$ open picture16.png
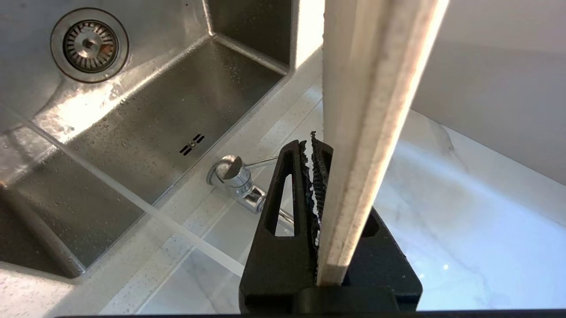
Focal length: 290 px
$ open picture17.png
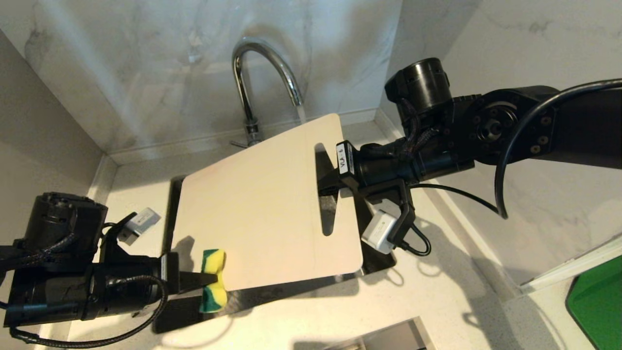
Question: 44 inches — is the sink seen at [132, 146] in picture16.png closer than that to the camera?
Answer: Yes.

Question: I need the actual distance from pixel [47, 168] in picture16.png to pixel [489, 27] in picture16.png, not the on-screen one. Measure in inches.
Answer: 31.4

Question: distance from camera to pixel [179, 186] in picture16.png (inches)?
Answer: 18.3

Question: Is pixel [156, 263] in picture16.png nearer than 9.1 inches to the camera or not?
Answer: No.

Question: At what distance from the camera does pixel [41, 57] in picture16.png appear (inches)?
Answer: 15.6

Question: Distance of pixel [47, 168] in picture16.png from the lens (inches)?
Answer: 18.0

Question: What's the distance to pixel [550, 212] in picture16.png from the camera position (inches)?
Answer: 22.4

